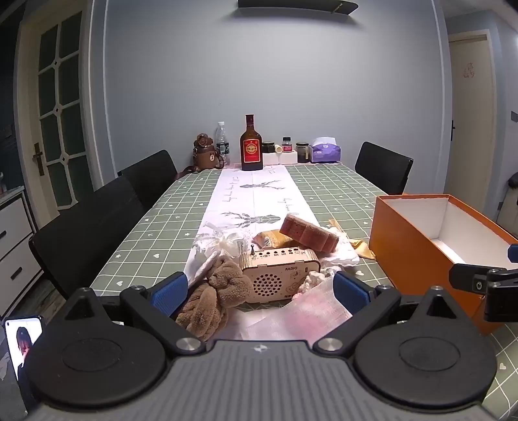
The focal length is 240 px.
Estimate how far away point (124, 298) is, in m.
0.082
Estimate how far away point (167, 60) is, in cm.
98.8
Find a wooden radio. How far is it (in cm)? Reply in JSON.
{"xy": [280, 275], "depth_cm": 33.6}
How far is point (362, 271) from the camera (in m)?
0.409
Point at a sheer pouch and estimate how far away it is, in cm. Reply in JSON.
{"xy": [304, 311], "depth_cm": 30.0}
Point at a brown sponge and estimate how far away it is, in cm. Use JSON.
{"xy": [308, 233], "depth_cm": 35.5}
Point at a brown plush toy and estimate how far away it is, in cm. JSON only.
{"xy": [210, 298], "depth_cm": 26.9}
